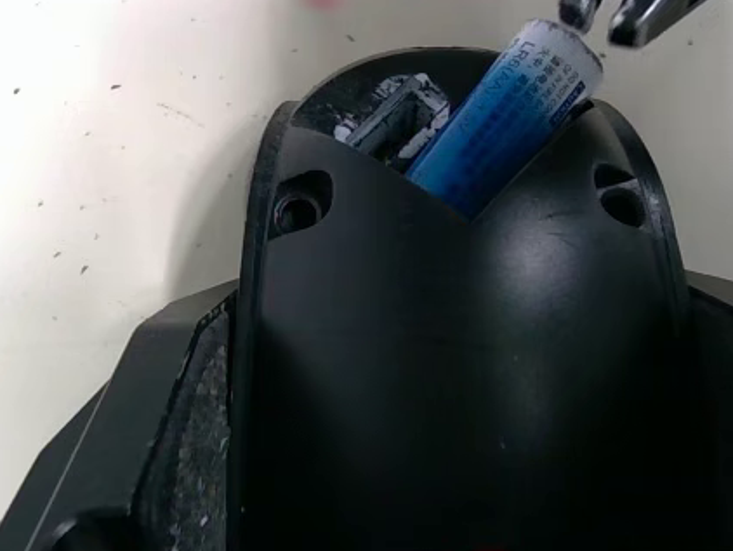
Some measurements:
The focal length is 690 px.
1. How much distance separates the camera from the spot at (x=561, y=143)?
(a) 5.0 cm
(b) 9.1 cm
(b)
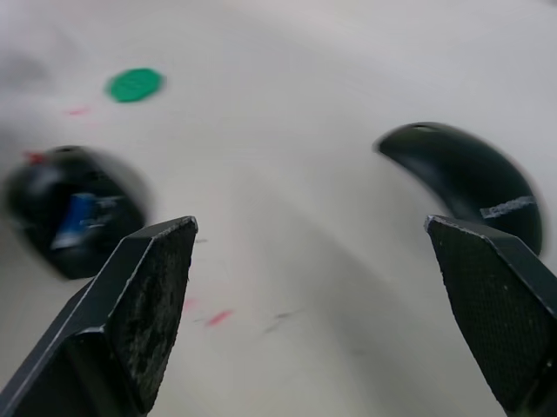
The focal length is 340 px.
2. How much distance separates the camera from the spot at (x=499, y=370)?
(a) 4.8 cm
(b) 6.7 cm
(b)
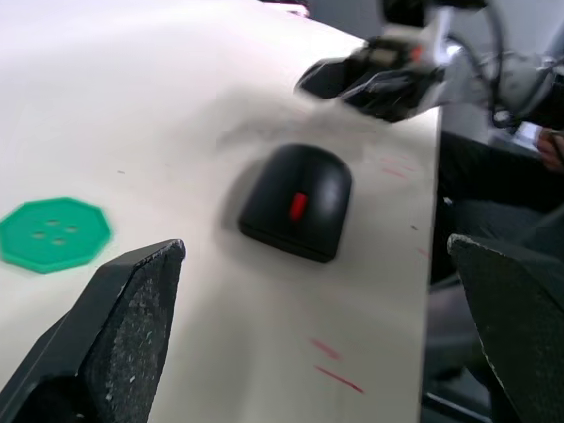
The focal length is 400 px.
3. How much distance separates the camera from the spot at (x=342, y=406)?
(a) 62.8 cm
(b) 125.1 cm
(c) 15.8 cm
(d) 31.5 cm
(c)
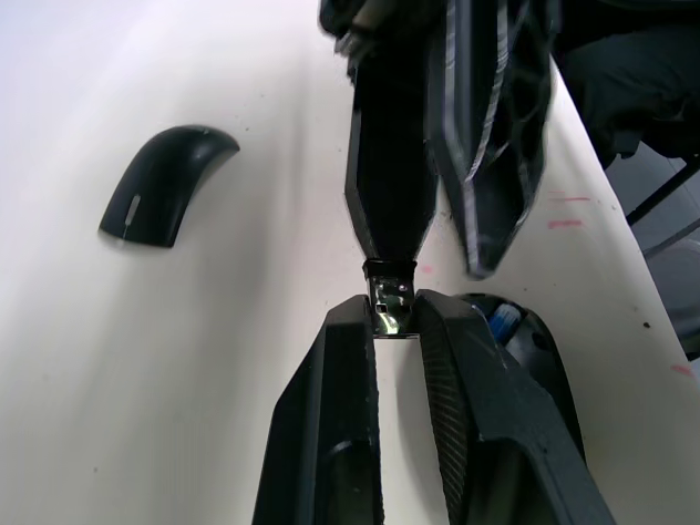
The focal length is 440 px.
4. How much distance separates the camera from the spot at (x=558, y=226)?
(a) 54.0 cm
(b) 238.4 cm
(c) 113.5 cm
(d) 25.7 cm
(d)
